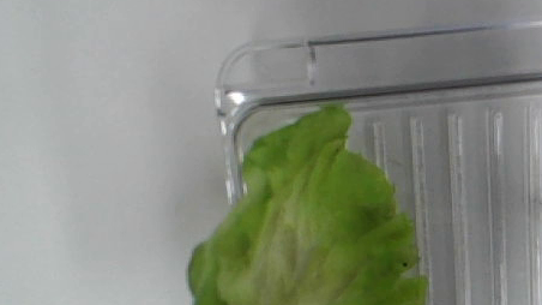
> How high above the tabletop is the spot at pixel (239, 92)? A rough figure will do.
0.00 meters.
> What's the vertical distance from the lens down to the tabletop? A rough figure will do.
0.17 meters.
